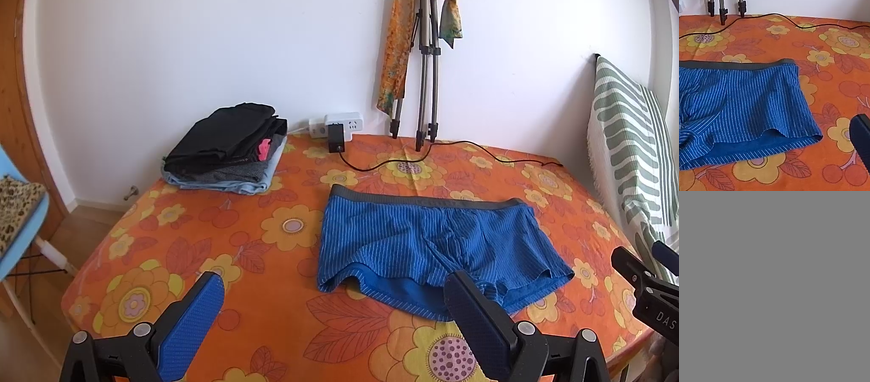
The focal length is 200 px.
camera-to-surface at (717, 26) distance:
0.575 meters.
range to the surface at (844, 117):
0.337 meters.
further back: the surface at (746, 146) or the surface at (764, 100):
The surface at (764, 100).
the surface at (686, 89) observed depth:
0.357 meters.
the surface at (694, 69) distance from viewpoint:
0.391 meters.
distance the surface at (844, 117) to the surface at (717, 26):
0.450 meters.
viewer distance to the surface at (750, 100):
0.349 meters.
